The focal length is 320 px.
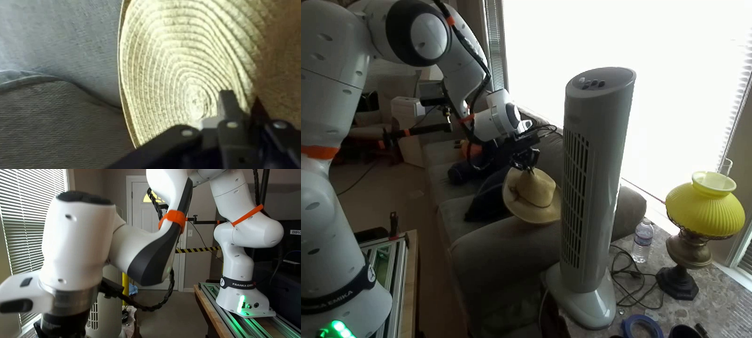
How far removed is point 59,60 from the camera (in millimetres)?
438

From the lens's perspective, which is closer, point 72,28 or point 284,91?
point 284,91

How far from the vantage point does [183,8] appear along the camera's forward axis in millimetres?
175

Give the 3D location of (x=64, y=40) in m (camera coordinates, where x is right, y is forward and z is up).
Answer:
(-0.111, 0.422, 0.057)

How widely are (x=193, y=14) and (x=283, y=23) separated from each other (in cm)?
4.7

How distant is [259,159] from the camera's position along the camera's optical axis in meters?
0.10

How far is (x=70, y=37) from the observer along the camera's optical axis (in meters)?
0.42

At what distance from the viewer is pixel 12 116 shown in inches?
15.53

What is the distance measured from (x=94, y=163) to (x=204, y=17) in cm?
32.0

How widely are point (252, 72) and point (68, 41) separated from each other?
0.31 metres

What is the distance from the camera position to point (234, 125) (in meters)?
0.12

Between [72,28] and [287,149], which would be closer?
[287,149]

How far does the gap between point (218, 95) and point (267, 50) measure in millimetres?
37

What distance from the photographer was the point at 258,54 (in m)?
0.15

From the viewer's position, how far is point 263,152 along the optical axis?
0.13 metres

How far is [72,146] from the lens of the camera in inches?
16.43

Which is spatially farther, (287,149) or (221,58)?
(221,58)

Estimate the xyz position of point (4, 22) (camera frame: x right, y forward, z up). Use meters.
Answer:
(-0.200, 0.457, 0.086)

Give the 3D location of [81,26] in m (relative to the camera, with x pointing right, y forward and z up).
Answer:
(-0.084, 0.403, 0.072)

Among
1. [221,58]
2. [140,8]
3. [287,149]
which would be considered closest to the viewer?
[287,149]

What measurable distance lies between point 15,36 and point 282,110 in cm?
38.6

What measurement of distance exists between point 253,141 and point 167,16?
90 millimetres

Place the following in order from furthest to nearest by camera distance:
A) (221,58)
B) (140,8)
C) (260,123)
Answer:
(140,8), (221,58), (260,123)
